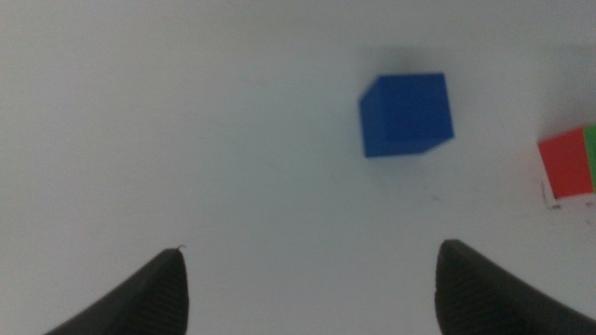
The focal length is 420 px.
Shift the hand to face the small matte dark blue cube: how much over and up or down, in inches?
right: 2.9 in, up: 0.3 in
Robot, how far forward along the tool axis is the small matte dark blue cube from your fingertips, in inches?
about 8.0 in
